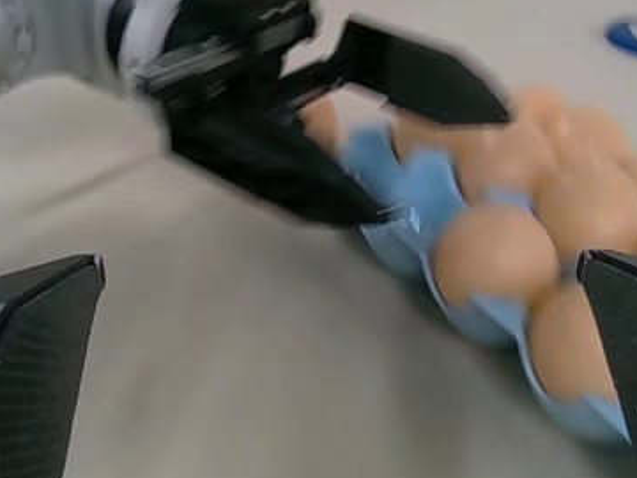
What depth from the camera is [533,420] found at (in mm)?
226

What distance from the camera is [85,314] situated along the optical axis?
0.10 m

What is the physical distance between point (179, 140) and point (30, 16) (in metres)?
0.09

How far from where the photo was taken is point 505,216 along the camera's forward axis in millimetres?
246

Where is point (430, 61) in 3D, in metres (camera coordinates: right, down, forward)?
(0.042, -0.067, 0.262)

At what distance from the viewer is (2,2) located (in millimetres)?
258

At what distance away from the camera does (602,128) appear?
1.047 feet

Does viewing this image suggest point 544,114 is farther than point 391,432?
Yes

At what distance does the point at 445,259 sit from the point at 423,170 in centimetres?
5.9

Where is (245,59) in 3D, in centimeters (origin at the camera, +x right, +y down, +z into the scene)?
(-2.5, -6.2, 23.9)

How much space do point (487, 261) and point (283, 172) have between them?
76 millimetres

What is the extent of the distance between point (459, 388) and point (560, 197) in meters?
0.08

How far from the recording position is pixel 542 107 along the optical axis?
0.34 m

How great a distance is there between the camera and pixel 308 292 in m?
0.28

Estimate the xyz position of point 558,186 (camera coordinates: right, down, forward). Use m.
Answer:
(0.092, -0.020, 0.269)

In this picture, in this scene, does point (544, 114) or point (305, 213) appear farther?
point (544, 114)

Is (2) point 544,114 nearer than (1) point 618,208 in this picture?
No

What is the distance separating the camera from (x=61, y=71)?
11.46 inches

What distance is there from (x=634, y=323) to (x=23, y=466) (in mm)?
75

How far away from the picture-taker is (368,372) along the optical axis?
24.2 cm

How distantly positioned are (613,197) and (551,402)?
89mm
